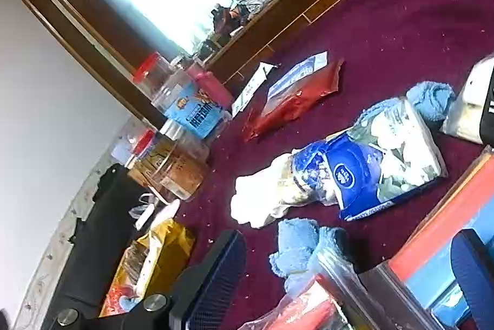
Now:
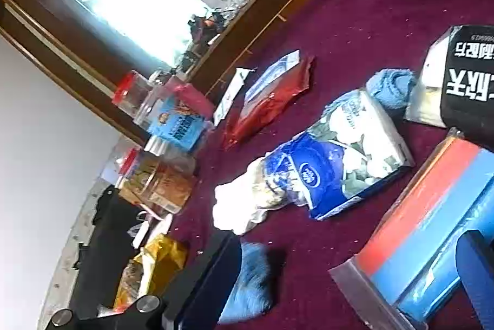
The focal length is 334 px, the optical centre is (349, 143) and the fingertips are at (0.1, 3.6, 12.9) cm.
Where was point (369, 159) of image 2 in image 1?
[407, 166]
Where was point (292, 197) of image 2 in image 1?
[319, 196]
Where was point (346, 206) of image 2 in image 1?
[378, 210]
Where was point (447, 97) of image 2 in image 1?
[488, 115]
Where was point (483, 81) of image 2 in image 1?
out of view
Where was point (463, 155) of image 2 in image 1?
out of view
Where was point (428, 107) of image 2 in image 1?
[467, 123]
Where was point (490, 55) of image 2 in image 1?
out of view
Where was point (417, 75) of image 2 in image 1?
[458, 90]
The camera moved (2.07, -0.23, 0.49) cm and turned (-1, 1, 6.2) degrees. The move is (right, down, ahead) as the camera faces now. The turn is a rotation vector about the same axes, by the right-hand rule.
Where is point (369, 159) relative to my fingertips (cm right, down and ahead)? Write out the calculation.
In image 1: (407, 166)
Lens distortion: small
Without the rotation = (407, 166) rotated by (1, -1, -6.2) degrees = (403, 154)
Parallax in x = 403 - 369 = 34 px
Pixels from centre = 403 - 349 = 54 px
Depth = (focal length × move right - pixels from centre × move ahead) / parallax = (334 × 2.07 - 54 × 0.49) / 34 = (691.38 - 26.46) / 34 = 664.92 / 34 = 19.6 cm
Right of the camera = (x - centre x) × depth / focal length = (369 - 349) × 19.6 / 334 = 1.2 cm
Down from the camera = (y - centre y) × depth / focal length = (159 - 143) × 19.6 / 334 = 0.9 cm
Offset = (right, down, depth) - fingertips = (1.2, 0.9, 19.6) - (0.1, 3.6, 12.9) = (1.1, -2.7, 6.7) cm
Would closing now pinch that exact spot? no
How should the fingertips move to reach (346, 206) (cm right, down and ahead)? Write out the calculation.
In image 1: (378, 210)
Lens distortion: small
Without the rotation = (378, 210) rotated by (1, -1, -6.2) degrees = (379, 201)
Parallax in x = 379 - 346 = 33 px
Pixels from centre = 379 - 349 = 30 px
Depth = (focal length × move right - pixels from centre × move ahead) / parallax = (334 × 2.07 - 30 × 0.49) / 33 = (691.38 - 14.7) / 33 = 676.68 / 33 = 20.5 cm
Right of the camera = (x - centre x) × depth / focal length = (346 - 349) × 20.5 / 334 = -0.2 cm
Down from the camera = (y - centre y) × depth / focal length = (206 - 143) × 20.5 / 334 = 3.9 cm
Offset = (right, down, depth) - fingertips = (-0.2, 3.9, 20.5) - (0.1, 3.6, 12.9) = (-0.3, 0.3, 7.6) cm
Would closing now pinch that exact spot? no
